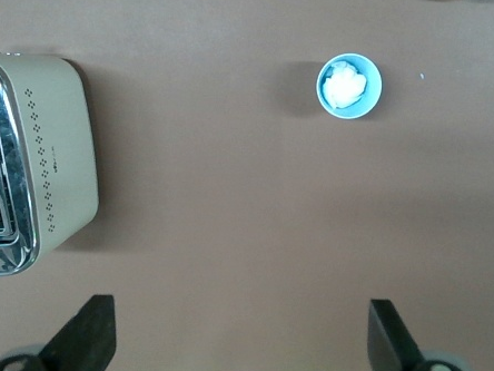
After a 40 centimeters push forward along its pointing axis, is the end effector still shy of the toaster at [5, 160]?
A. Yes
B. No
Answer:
B
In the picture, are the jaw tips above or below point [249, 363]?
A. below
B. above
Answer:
B
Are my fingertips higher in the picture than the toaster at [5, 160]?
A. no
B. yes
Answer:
A
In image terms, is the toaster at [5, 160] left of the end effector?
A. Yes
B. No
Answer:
A
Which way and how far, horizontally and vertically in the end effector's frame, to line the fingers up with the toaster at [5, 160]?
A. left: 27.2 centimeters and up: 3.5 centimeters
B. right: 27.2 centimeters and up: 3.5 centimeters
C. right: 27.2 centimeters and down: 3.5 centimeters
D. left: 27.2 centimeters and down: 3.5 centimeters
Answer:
A
